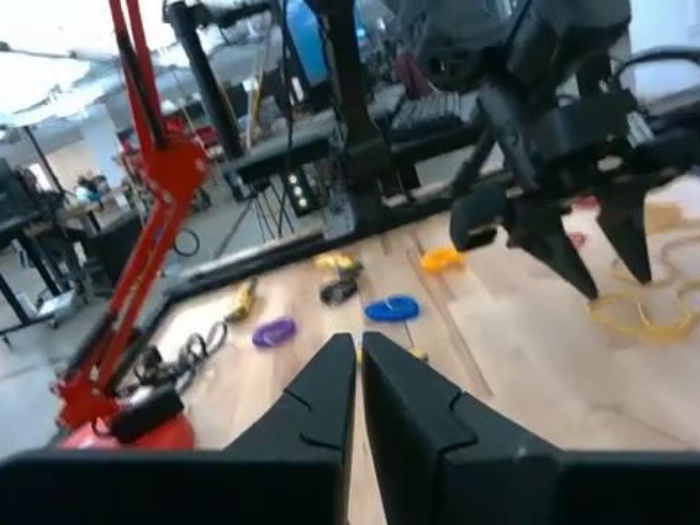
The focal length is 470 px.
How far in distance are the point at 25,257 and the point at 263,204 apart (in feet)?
13.568

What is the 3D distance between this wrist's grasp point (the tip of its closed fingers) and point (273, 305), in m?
0.543

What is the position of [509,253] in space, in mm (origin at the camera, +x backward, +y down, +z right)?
(-549, -11, 179)

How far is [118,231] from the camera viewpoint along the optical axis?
4368mm

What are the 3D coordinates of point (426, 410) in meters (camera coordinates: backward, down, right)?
(-0.070, 0.022, 0.011)

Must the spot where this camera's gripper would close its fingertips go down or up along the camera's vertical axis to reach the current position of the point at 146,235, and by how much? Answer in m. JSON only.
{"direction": "up", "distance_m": 0.042}

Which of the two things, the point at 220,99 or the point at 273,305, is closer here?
the point at 273,305

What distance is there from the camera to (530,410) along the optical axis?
0.323m

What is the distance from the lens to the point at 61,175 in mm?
4997

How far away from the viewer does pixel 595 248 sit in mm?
493

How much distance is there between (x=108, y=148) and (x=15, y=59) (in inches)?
47.16

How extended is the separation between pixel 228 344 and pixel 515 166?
38.0cm

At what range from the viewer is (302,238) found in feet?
2.681

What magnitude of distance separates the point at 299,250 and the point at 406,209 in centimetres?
18.3

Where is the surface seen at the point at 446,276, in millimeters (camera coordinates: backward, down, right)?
(-548, 16, 109)

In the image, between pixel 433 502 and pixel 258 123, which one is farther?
pixel 258 123

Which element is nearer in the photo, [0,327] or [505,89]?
[505,89]

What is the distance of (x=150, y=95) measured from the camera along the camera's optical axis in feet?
1.129

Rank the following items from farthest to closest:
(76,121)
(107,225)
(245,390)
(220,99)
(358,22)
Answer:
(76,121) > (107,225) > (220,99) > (358,22) > (245,390)

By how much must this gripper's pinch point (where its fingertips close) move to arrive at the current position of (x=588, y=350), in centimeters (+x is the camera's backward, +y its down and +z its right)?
(-25.0, 4.5, 17.3)

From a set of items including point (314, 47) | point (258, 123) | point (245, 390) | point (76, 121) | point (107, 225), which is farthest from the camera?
point (76, 121)

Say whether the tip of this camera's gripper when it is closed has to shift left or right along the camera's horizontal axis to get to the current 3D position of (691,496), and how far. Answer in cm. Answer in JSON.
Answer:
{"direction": "right", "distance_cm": 2.4}

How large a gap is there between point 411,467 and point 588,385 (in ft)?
0.993

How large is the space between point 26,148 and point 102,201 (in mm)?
984

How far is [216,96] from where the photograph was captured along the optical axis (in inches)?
45.20

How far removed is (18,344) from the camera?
159.17 inches

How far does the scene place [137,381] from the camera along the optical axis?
0.531 meters
